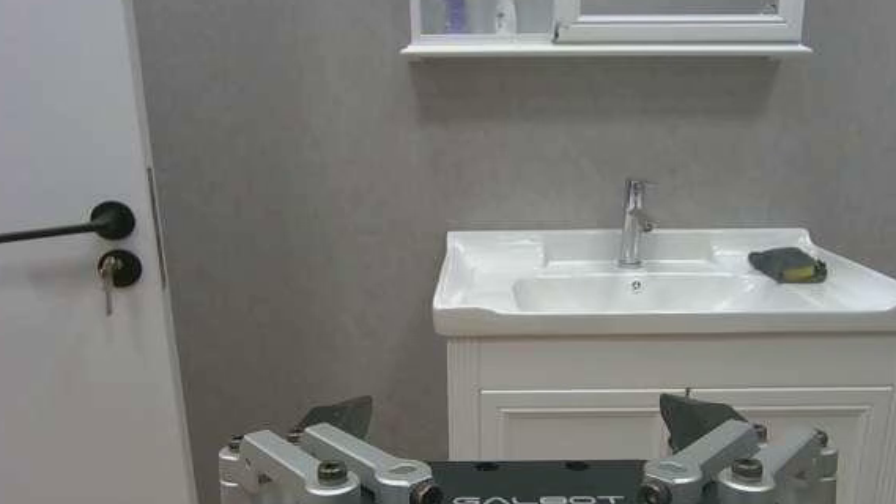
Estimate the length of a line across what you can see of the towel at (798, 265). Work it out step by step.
Physical size ≈ 14.4 cm
Opposite edges: (750, 265), (825, 265)
Size in the image = 825 − 750 = 75 px
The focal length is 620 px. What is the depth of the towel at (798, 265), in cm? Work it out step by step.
Depth = focal length × physical size / size in the image = 620 × 14.4 / 75 = 119.0 cm
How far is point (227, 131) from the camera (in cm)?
134.5
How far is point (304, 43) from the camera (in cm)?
130.2
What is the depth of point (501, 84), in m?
1.32
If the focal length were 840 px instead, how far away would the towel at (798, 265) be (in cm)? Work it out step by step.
Depth = focal length × physical size / size in the image = 840 × 14.4 / 75 = 161.3 cm
